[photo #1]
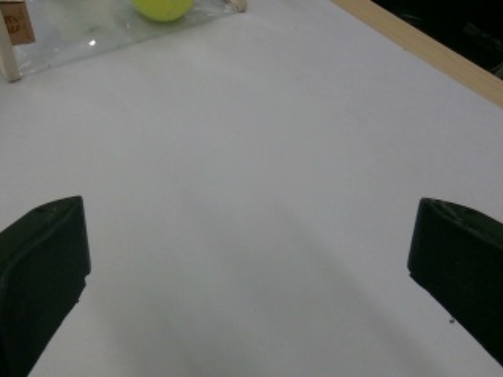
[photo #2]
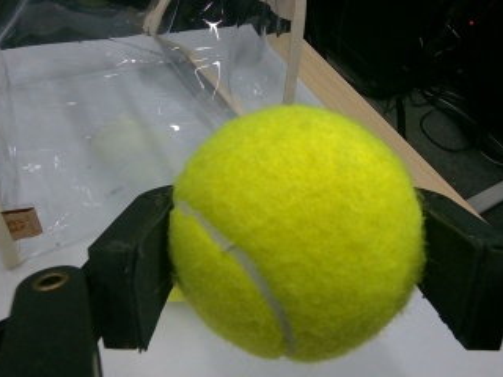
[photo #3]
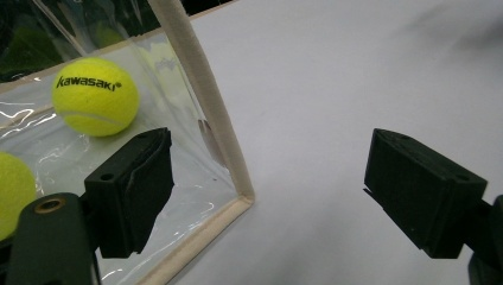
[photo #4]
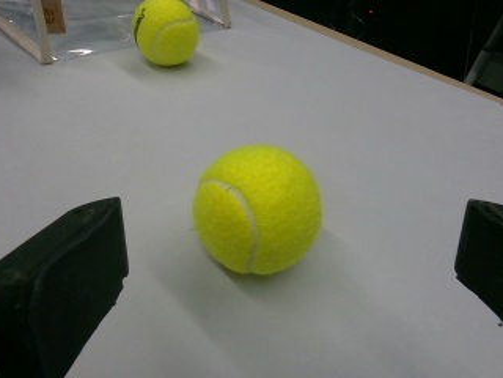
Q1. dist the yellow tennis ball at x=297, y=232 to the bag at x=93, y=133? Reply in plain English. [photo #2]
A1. That's roughly 32.3 centimeters.

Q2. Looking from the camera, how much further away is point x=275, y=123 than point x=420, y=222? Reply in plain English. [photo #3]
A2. Estimated 15.5 centimeters.

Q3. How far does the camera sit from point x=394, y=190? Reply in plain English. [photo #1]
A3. 26.0 centimeters or so.

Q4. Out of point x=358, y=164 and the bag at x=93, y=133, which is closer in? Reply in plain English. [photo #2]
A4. Point x=358, y=164 is in front.

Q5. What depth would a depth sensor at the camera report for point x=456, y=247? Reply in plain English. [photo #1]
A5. Its depth is about 8.1 centimeters.

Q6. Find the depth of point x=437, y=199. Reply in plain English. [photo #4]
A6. Maybe 24.9 centimeters.

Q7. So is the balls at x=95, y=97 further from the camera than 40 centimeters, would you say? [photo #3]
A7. no

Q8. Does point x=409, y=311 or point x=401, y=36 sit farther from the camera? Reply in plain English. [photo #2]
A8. Looks like point x=401, y=36.

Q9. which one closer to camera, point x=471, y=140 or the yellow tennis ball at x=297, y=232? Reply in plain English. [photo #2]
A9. I'd say the yellow tennis ball at x=297, y=232.

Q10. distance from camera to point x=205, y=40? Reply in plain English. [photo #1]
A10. It's 33.0 centimeters away.

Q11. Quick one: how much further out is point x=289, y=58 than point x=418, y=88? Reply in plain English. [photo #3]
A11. My estimate is 7.3 centimeters.

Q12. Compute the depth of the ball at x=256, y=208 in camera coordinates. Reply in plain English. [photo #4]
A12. Around 14.7 centimeters.

